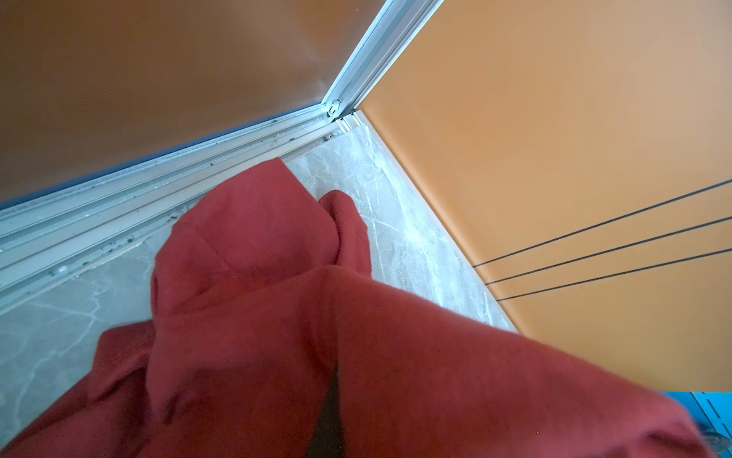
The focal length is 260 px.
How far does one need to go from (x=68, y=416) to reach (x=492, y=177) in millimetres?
430

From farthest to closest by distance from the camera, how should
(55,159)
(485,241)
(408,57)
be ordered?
(485,241) > (408,57) > (55,159)

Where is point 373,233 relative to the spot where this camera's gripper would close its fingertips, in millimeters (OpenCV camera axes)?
(18, -41, 204)

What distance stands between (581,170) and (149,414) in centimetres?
44.0

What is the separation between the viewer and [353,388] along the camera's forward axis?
0.072 meters

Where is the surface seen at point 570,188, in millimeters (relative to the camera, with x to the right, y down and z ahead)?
(268, -42, 322)

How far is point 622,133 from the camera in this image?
276 millimetres

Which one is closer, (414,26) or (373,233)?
(373,233)

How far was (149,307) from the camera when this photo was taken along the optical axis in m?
0.157

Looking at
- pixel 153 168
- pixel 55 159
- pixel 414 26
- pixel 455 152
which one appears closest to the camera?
pixel 55 159

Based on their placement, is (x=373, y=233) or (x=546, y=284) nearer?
(x=373, y=233)

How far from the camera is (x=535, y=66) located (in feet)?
0.937

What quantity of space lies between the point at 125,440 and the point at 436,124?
40.4 centimetres

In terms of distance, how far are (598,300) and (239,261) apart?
18.77 inches

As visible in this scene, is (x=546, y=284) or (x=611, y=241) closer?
(x=611, y=241)

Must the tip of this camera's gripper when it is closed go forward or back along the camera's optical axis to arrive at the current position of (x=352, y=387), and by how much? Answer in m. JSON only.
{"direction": "back", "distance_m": 0.022}

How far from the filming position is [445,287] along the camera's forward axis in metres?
0.344

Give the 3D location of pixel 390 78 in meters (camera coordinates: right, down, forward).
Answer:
(0.047, -0.198, 0.372)

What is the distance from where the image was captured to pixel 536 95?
11.68 inches

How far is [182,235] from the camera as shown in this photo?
0.563 feet

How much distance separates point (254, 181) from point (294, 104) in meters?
0.172

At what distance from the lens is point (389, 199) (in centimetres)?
34.1

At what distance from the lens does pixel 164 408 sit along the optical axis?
0.123m

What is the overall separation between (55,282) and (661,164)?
0.511 meters

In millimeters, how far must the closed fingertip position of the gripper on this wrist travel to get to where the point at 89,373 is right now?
140

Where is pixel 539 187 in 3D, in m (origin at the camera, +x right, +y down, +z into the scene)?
(0.240, -0.046, 0.339)

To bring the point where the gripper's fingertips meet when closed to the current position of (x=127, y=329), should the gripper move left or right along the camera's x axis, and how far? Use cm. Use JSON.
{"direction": "left", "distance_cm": 13.0}
